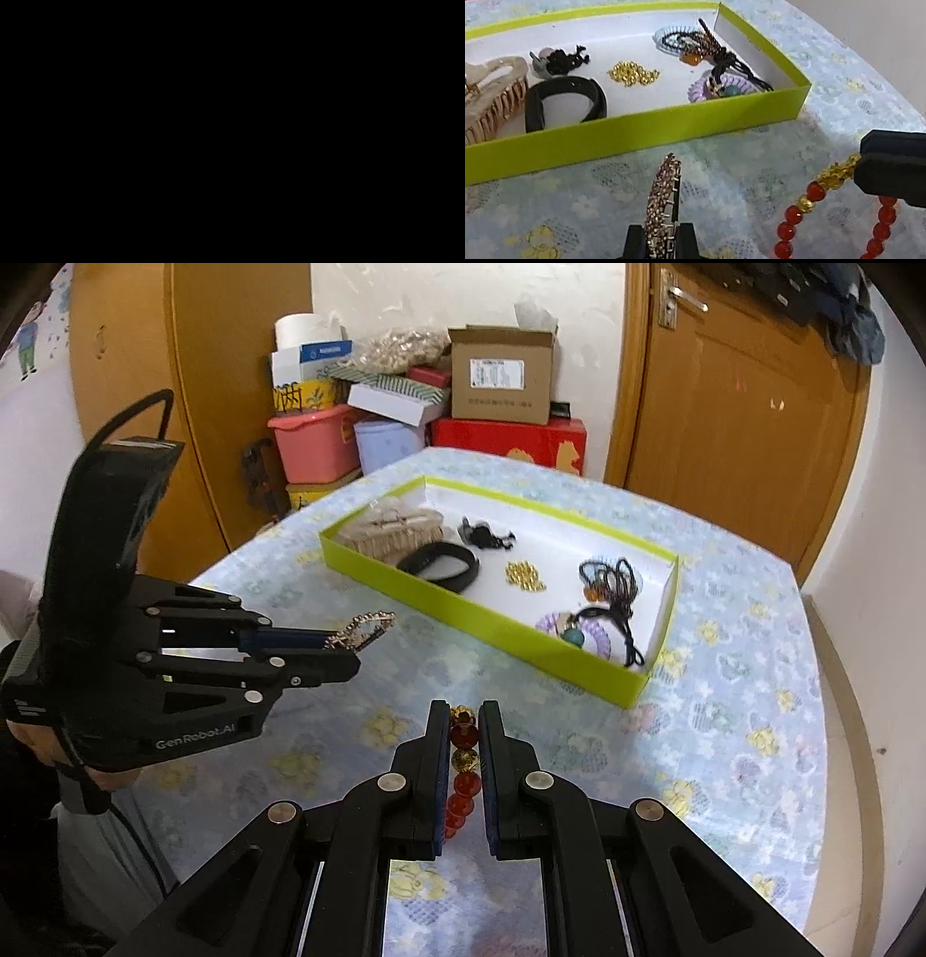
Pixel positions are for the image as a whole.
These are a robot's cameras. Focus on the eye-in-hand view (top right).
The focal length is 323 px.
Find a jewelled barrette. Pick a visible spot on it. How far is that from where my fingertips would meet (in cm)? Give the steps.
Where the fingertips would meet: pixel (658, 233), depth ≈ 13.1 cm
Jewelled barrette: pixel (662, 209), depth ≈ 11.9 cm
Ahead = object depth - fingertip depth = 11.9 - 13.1 = -1.2 cm
Right of the fingertips ≈ 0.2 cm
Down from the fingertips ≈ -1.2 cm
Total distance = √(ahead² + right² + down²) = √((-1.2)² + 0.2² + (-1.2)²) = 1.7 cm
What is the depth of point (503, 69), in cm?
19.9
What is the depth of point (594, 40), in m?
0.29
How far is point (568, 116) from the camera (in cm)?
21.5
